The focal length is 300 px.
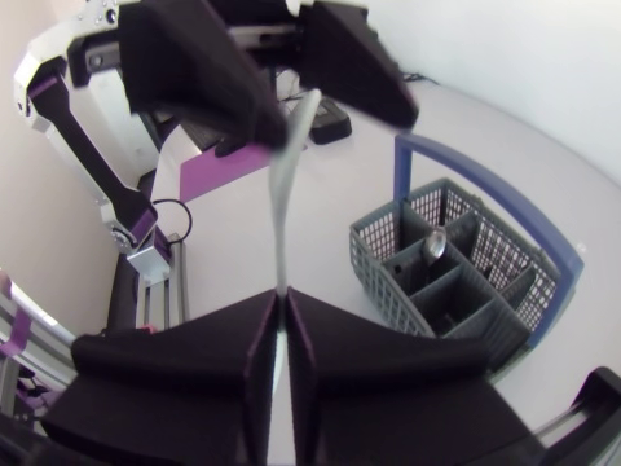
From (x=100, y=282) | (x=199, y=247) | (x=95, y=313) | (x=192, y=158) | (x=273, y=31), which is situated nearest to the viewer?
(x=273, y=31)

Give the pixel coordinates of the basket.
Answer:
[453, 277]

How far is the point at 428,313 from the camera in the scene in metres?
0.304

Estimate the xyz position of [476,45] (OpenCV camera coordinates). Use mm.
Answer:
(489, -518, 614)

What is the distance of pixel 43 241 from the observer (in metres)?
1.198

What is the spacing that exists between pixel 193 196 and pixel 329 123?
0.382m

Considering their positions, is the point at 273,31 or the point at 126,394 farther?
the point at 273,31

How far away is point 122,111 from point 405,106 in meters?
3.055

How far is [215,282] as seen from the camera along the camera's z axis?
47.2cm

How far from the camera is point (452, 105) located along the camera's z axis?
2.378ft

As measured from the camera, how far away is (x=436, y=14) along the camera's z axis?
0.670 m

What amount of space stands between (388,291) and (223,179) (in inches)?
21.72

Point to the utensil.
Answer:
[281, 193]

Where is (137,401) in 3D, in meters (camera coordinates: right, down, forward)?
(-0.029, 0.030, 0.039)

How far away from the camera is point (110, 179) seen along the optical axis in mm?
371

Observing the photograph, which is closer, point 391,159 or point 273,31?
point 273,31

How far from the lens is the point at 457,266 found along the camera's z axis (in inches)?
10.92

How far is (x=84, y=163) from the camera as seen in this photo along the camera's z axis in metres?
0.333

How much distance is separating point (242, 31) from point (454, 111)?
30.28 inches
